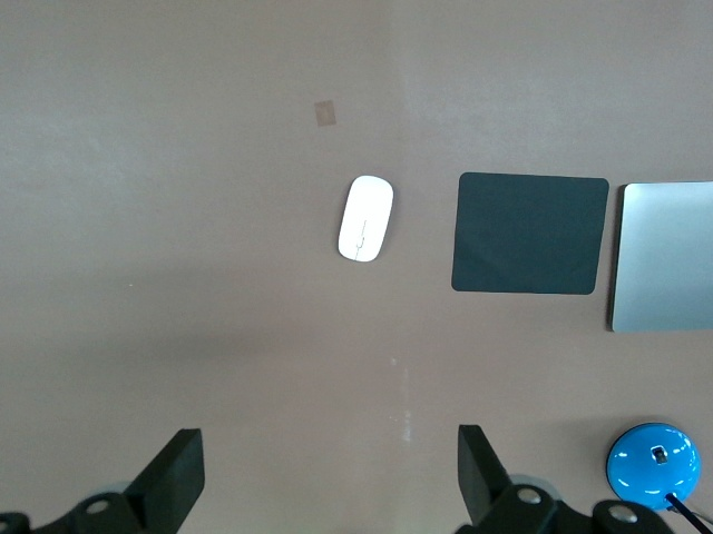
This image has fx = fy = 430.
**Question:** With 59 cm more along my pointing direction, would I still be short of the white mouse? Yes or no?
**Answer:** No.

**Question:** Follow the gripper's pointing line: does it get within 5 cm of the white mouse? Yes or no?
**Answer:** No.

